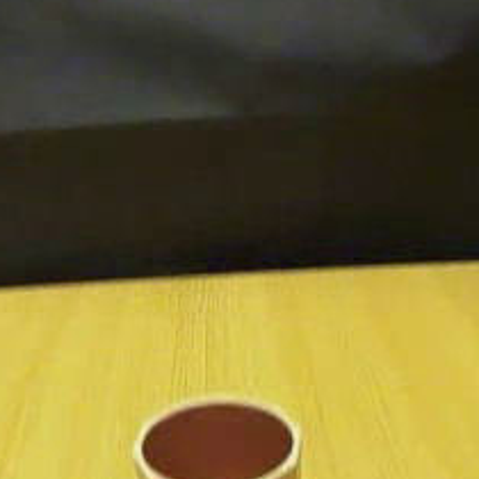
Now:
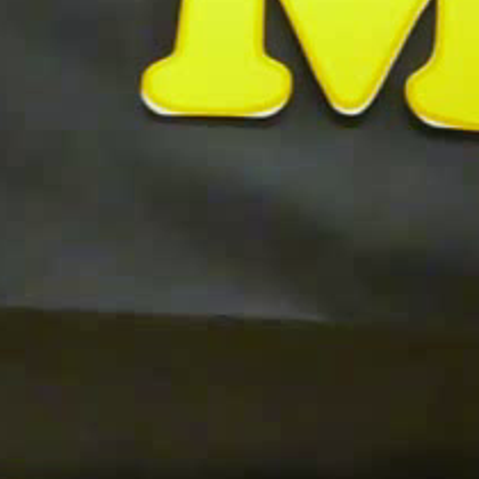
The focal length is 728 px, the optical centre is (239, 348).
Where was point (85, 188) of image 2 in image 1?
[28, 37]
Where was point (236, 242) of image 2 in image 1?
[153, 65]
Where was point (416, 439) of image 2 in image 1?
[327, 213]
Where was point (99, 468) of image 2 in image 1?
[69, 259]
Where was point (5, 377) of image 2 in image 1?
out of view
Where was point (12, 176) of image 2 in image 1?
out of view
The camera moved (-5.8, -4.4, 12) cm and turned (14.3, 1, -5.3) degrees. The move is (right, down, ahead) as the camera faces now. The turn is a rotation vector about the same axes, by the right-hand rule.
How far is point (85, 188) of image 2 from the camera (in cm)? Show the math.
Match in image 1: (28, 37)
Lens distortion: too large to triangulate
Estimated depth ≈ 45.2 cm
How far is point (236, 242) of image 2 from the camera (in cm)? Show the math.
Match in image 1: (153, 65)
Lens distortion: too large to triangulate
Estimated depth ≈ 46.5 cm
